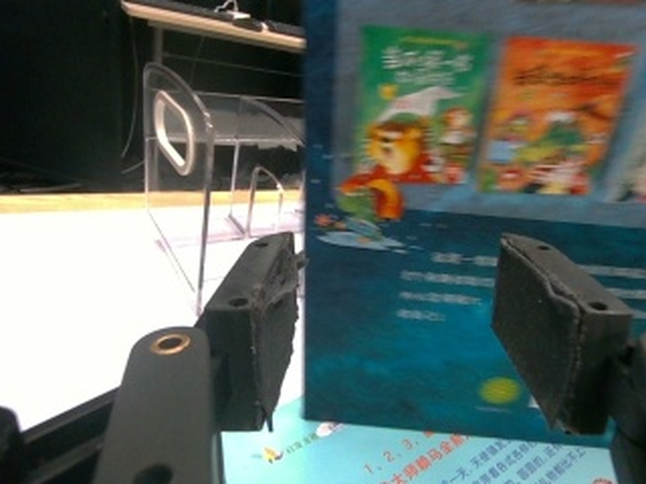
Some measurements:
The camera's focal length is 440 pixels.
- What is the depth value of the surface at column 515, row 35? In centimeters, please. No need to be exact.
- 14 cm
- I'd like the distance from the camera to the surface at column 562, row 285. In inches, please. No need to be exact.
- 3 in
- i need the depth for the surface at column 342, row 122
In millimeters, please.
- 163 mm
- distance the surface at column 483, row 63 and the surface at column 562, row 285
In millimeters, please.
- 102 mm
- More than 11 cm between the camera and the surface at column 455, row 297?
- yes
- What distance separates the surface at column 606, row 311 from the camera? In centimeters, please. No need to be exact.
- 7 cm
